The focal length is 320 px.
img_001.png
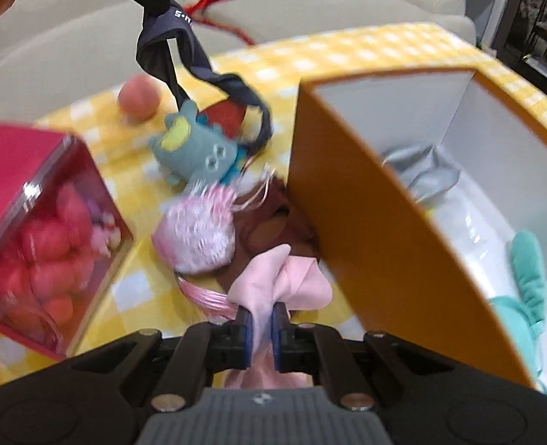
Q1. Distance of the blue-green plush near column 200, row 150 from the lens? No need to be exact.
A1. 26 cm

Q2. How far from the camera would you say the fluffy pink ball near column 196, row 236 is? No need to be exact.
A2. 21 cm

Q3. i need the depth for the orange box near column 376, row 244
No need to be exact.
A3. 16 cm

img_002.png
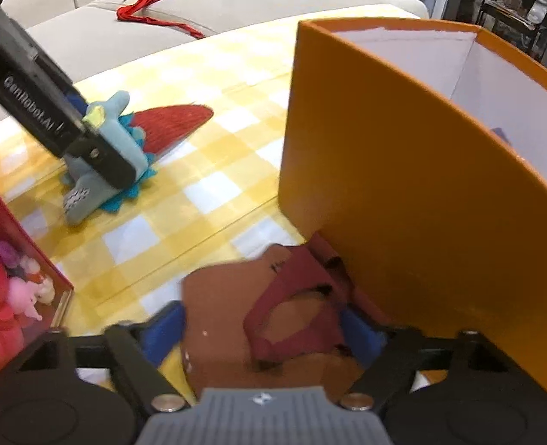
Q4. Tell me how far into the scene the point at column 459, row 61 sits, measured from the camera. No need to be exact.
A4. 19 cm

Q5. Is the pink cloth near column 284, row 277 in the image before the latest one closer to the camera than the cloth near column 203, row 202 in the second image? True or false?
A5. true

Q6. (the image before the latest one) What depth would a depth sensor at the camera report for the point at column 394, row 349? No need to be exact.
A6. 8 cm

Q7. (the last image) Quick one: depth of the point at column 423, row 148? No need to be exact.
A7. 9 cm

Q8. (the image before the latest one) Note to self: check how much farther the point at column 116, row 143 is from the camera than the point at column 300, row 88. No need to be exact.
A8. 13 cm

